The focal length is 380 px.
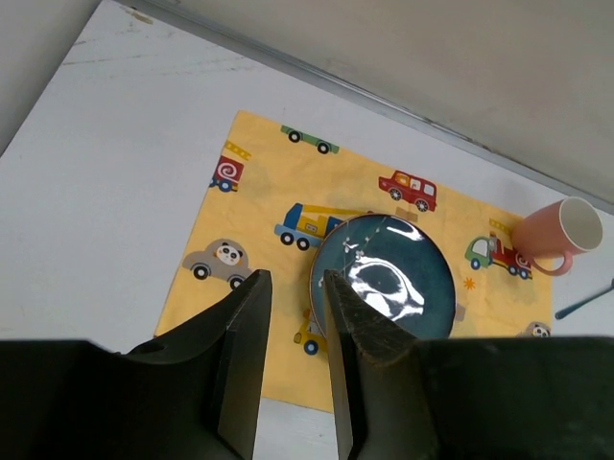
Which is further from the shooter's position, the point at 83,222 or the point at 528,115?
the point at 528,115

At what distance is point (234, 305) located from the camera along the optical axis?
4.07 inches

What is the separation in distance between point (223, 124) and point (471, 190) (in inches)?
16.05

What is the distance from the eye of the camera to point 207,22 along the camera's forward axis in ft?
1.817

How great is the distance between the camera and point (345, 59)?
22.27 inches

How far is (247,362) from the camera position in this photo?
0.315 feet

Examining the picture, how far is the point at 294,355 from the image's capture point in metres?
0.462

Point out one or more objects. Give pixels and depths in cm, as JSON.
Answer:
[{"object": "dark blue plate", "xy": [384, 278], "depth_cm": 51.9}]

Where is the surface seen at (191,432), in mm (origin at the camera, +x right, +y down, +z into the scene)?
(-19, 32, 61)

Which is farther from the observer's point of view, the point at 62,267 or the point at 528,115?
the point at 528,115

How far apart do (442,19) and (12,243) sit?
22.67 inches

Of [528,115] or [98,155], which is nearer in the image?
[98,155]

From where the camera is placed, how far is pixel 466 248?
0.579m

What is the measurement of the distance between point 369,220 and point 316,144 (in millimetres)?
142

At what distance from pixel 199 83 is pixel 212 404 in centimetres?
54.5

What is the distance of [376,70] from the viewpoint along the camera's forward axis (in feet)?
1.876

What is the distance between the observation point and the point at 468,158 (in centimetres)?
63.6

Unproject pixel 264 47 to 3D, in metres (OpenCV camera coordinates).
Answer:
(-0.070, -0.289, 0.572)
